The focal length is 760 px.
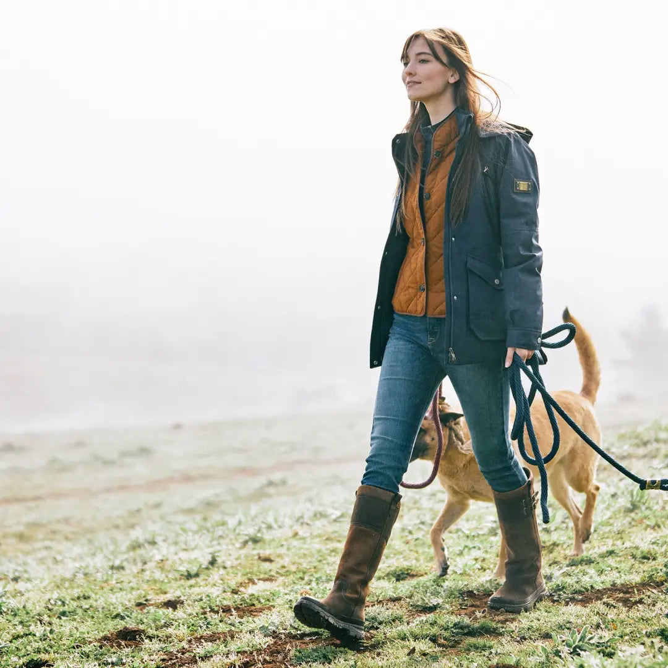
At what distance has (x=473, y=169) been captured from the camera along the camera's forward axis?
3.63 metres

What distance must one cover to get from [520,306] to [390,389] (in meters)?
0.74

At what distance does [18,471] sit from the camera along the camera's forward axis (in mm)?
16438

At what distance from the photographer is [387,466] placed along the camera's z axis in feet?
11.9

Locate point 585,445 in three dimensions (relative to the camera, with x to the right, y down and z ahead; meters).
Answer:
(1.89, 0.84, 5.73)

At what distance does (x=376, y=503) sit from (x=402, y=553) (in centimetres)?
255

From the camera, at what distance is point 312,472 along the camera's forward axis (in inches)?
594

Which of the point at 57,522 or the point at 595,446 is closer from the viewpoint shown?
the point at 595,446

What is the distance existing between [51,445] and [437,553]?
16.1 meters

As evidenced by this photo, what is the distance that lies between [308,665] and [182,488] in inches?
478

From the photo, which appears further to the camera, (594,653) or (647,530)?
(647,530)

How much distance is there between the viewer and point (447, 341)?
361 cm

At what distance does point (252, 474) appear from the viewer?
16.2m

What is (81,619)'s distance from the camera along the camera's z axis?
4570 mm

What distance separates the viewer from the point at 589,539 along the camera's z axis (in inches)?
221

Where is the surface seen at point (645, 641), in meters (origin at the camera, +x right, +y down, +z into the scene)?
(1.28, 1.26, 3.12)

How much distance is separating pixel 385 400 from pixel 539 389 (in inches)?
30.0

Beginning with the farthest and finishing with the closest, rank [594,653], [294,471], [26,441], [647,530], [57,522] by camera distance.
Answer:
1. [26,441]
2. [294,471]
3. [57,522]
4. [647,530]
5. [594,653]

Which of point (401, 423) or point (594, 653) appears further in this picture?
point (401, 423)

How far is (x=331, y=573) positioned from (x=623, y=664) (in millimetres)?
2921

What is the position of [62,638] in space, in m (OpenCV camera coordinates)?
(-1.47, 1.65, 4.13)

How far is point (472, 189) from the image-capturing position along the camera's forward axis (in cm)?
361

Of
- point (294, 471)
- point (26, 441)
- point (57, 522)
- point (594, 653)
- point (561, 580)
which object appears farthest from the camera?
point (26, 441)
